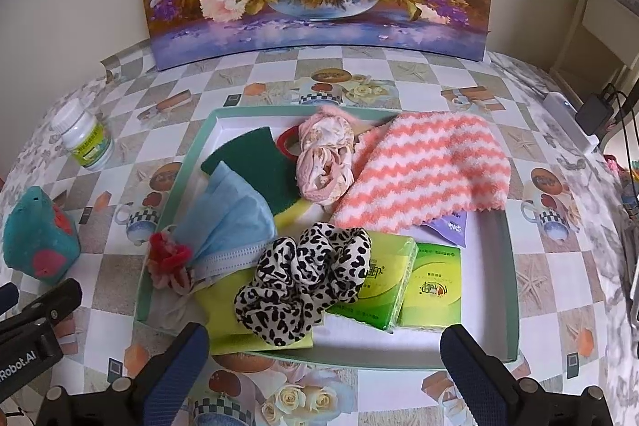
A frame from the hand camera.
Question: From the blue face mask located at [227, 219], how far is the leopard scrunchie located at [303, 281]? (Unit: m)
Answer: 0.070 metres

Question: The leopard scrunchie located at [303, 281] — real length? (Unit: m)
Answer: 0.094 metres

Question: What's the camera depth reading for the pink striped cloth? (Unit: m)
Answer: 0.226 metres

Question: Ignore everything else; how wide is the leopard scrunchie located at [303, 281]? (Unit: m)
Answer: 0.055 metres

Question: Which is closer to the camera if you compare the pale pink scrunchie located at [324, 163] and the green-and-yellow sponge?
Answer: the pale pink scrunchie

